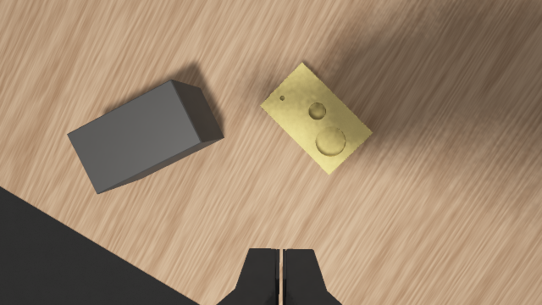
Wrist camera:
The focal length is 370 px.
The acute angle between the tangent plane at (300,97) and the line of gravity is 90°.
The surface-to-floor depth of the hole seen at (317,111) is 11 mm.
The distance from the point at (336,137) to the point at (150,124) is 157 mm.
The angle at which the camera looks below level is 82°.
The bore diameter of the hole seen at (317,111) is 15 mm.
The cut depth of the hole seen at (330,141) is 9 mm.
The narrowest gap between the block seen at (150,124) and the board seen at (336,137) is 44 mm.
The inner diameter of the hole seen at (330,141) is 26 mm.
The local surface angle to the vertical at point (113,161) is 90°.
